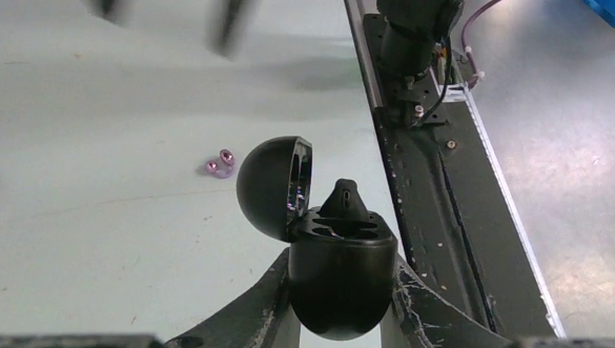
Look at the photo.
Prompt: Please determine whether pixel (3, 301) is closer to the camera than the lid located at (273, 188). Write 1 for yes and 0 for no.
Response: 0

Prompt: How much farther into the scene does pixel (114, 121) lie than the charging case located at (342, 304)?
Response: Just about 40.3 centimetres.

Prompt: Tell me the distance between the camera and pixel (49, 170).
Response: I'd say 45.3 centimetres.

